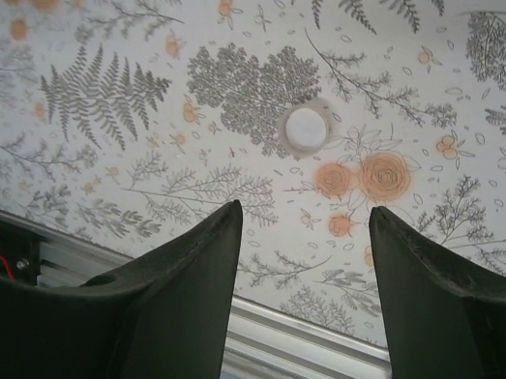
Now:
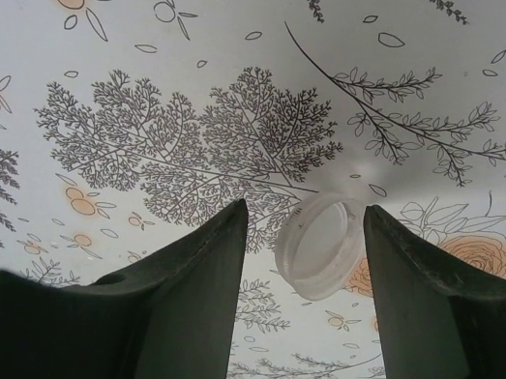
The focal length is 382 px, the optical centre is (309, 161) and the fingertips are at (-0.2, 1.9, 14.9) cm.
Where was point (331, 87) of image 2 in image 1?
[319, 58]
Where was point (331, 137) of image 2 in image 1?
[317, 84]
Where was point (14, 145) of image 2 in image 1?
[172, 76]
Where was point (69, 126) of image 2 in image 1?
[201, 68]
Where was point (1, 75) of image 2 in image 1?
[183, 41]
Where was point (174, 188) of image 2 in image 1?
[238, 107]
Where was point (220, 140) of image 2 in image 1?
[266, 81]
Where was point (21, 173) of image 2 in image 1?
[168, 92]
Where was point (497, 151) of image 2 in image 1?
[393, 98]
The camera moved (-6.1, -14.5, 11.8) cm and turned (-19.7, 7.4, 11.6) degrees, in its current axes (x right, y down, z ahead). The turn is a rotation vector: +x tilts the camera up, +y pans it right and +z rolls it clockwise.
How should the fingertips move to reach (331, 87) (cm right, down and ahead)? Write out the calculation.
Same point in image 1: (319, 58)
Lens distortion: small
Corrected for the turn = (319, 58) rotated by (19.7, -7.4, -11.6) degrees = (227, -100)
Disparity in y = -100 - 87 = -187 px
Pixels from centre = -100 - 161 = -261 px
Depth = (focal length × move down - pixels from centre × move ahead) / disparity = (382 × (-14.5) - (-261) × 11.8) / (-187) = (-5539 - (-3079.8)) / (-187) = -2459.2 / (-187) = 13.2 cm
Right of the camera = (x - centre x) × depth / focal length = (331 - 309) × 13.2 / 382 = 0.8 cm
Down from the camera = (y - centre y) × depth / focal length = (87 - 161) × 13.2 / 382 = -2.6 cm
Offset = (right, down, depth) - fingertips = (0.8, -2.6, 13.2) - (-0.2, 1.9, 14.9) = (1.0, -4.5, -1.7) cm
If I closed now, would that point be between the fingertips? no
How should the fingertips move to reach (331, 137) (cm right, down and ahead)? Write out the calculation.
Same point in image 1: (317, 84)
Lens distortion: small
Corrected for the turn = (317, 84) rotated by (19.7, -7.4, -11.6) degrees = (232, -65)
Disparity in y = -65 - 137 = -202 px
Pixels from centre = -65 - 161 = -226 px
Depth = (focal length × move down - pixels from centre × move ahead) / disparity = (382 × (-14.5) - (-226) × 11.8) / (-202) = (-5539 - (-2666.8)) / (-202) = -2872.2 / (-202) = 14.2 cm
Right of the camera = (x - centre x) × depth / focal length = (331 - 309) × 14.2 / 382 = 0.8 cm
Down from the camera = (y - centre y) × depth / focal length = (137 - 161) × 14.2 / 382 = -0.9 cm
Offset = (right, down, depth) - fingertips = (0.8, -0.9, 14.2) - (-0.2, 1.9, 14.9) = (1.0, -2.8, -0.7) cm
If I closed now, would that point be between the fingertips? no
